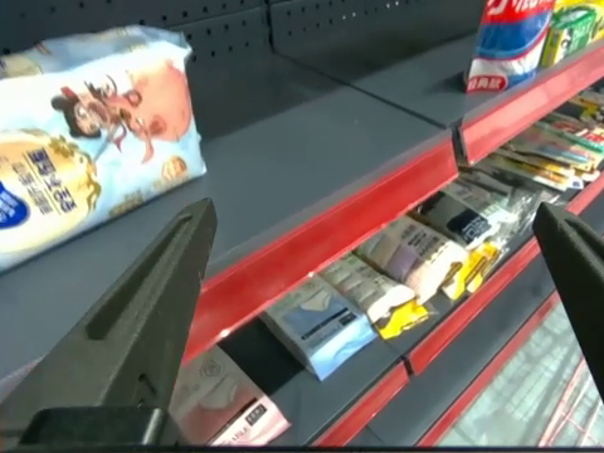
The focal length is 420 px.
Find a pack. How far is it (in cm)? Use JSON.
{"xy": [58, 126], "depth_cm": 24.7}
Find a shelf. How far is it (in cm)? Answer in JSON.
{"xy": [321, 150], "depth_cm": 37.4}
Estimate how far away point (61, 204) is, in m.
0.271
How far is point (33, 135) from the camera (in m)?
0.241
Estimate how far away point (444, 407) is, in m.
1.009
